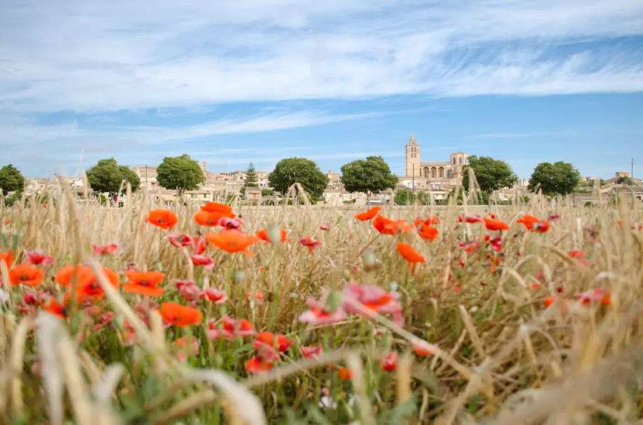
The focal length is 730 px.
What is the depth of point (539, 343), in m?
0.94
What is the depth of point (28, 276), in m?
0.93
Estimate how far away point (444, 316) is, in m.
0.95
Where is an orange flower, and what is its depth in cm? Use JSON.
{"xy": [232, 241], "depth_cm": 93.6}
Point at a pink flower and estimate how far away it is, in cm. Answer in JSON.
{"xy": [372, 301], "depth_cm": 91.3}
